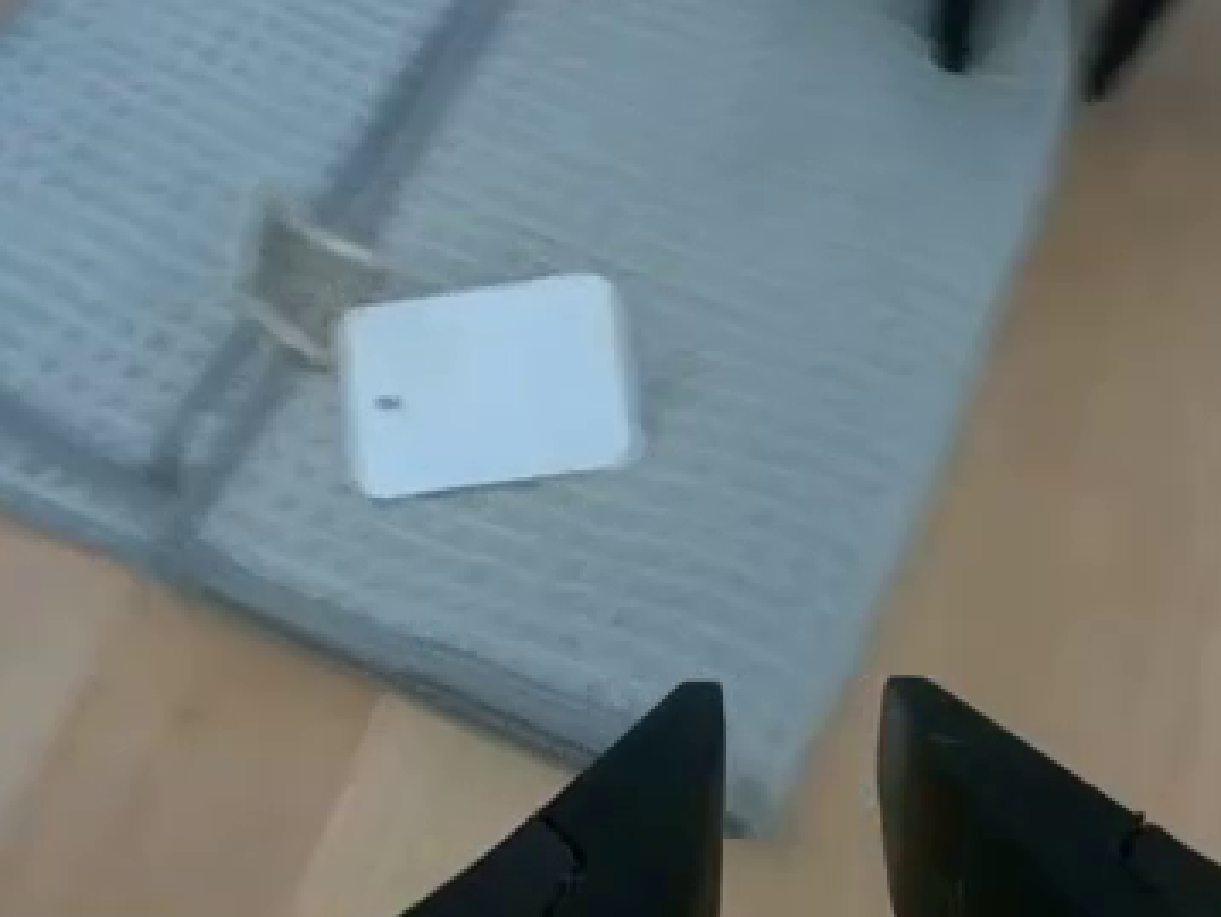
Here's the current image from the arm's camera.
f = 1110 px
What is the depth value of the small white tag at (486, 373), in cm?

20.8 centimeters.

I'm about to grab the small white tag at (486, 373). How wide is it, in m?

0.054 meters.

